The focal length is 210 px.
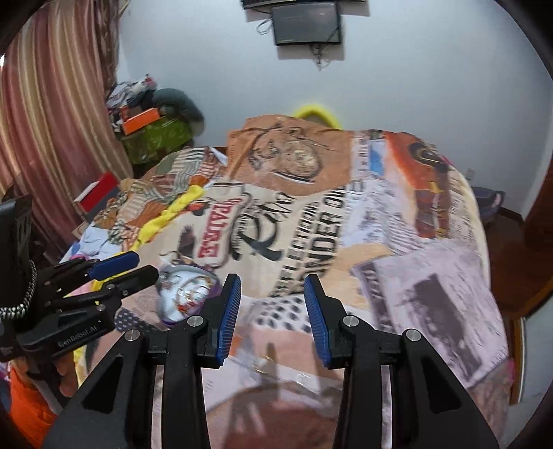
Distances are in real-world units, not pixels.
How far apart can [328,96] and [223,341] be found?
57.05 inches

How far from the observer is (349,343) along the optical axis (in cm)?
6.7

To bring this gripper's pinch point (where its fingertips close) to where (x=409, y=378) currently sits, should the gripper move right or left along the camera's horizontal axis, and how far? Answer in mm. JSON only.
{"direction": "right", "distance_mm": 44}

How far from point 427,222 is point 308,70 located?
1196mm

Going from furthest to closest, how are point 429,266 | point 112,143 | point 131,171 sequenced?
point 131,171, point 112,143, point 429,266

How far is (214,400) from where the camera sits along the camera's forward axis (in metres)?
0.15

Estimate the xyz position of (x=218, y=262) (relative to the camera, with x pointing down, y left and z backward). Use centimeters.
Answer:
(5.5, 8.4, -33.8)

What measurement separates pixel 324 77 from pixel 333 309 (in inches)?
55.68

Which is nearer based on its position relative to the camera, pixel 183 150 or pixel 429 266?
pixel 429 266

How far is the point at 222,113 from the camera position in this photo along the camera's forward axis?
1472 millimetres

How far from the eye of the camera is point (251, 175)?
22.55 inches

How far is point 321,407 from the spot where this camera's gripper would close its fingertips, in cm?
13.7

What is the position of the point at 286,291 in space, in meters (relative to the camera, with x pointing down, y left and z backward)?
(0.081, -0.022, -0.266)

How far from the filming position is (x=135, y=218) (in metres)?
0.73

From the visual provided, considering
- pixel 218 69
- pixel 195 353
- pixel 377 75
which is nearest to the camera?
pixel 195 353

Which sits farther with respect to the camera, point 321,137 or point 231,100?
point 231,100

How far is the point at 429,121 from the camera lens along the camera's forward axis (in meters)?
0.96

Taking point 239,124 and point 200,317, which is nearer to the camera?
point 200,317

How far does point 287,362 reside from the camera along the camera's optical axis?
0.600 feet

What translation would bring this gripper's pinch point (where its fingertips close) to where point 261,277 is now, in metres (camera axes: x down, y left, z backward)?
(0.035, 0.013, -0.176)

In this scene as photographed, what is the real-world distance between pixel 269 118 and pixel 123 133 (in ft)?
4.38

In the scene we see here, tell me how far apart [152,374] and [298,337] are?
17.2 cm

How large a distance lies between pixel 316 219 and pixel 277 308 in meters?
0.19

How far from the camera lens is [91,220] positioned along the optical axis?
2.869ft

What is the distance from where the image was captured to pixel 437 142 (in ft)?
3.36

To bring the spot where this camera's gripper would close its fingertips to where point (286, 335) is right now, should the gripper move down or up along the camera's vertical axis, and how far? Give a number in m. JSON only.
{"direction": "down", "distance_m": 0.075}

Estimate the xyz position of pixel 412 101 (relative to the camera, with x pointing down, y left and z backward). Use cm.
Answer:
(-79.2, -88.8, -92.8)
